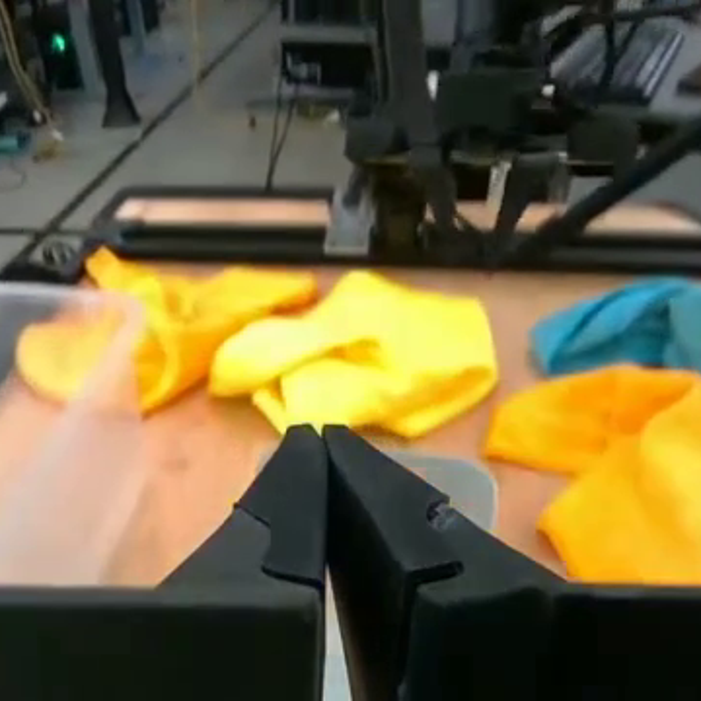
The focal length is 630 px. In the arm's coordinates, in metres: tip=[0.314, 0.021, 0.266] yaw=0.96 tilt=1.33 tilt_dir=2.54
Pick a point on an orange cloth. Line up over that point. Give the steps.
Orange cloth: pixel (686, 503)
Going straight down, the gripper lands: below the picture
Error right in the picture ≈ 0.234 m
Error up in the picture ≈ 0.184 m
Picture right, in the arm's axes = (cos(yaw), sin(yaw)) = (cos(0.96), sin(0.96)) = (0.574, 0.819)
Picture up, in the arm's axes = (-sin(yaw), cos(yaw)) = (-0.819, 0.574)
Move = error right · picture right + error up · picture up = 0.234 · (0.574, 0.819) + 0.184 · (-0.819, 0.574) = (-0.016, 0.297) m
New position = tip + move = (0.314, 0.021) + (-0.016, 0.297) = (0.298, 0.318) m
Length of the move = √((-0.016)² + 0.297²) = 0.297 m
Lined up already (within 0.02 m)? 0.297 ≥ 0.02, so no
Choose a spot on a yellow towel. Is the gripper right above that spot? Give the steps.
Yellow towel: pixel (382, 361)
Going straight down, the gripper lands: below the picture
Error right in the picture ≈ 0.075 m
Error up in the picture ≈ 0.339 m
Picture right, in the arm's axes = (cos(yaw), sin(yaw)) = (cos(0.96), sin(0.96)) = (0.574, 0.819)
Picture up, in the arm's axes = (-sin(yaw), cos(yaw)) = (-0.819, 0.574)
Move = error right · picture right + error up · picture up = 0.075 · (0.574, 0.819) + 0.339 · (-0.819, 0.574) = (-0.235, 0.256) m
New position = tip + move = (0.314, 0.021) + (-0.235, 0.256) = (0.079, 0.277) m
Length of the move = √((-0.235)² + 0.256²) = 0.348 m
Lined up (within 0.02 m)? 0.348 ≥ 0.02, so no
